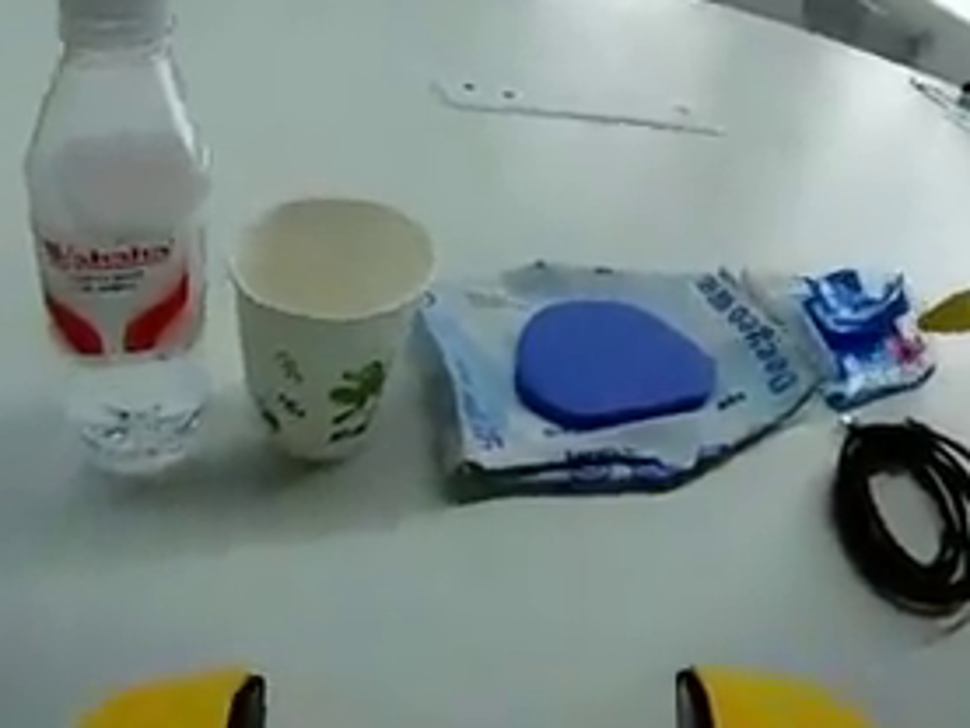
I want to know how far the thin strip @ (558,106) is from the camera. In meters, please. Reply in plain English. From where the picture was taken, the thin strip @ (558,106) is about 0.601 m away.
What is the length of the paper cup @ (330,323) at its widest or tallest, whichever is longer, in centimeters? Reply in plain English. The maximum extent of the paper cup @ (330,323) is roughly 9.7 cm.
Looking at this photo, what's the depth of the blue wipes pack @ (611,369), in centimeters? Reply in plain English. The distance from the camera to the blue wipes pack @ (611,369) is 34.4 cm.
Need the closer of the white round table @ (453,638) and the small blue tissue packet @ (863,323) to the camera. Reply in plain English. Comparing the white round table @ (453,638) and the small blue tissue packet @ (863,323), the smaller distance from the camera belongs to the white round table.
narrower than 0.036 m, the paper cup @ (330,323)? No
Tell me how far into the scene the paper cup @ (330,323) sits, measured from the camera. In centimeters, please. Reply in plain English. Looking through the camera, the paper cup @ (330,323) is about 22.1 cm away.
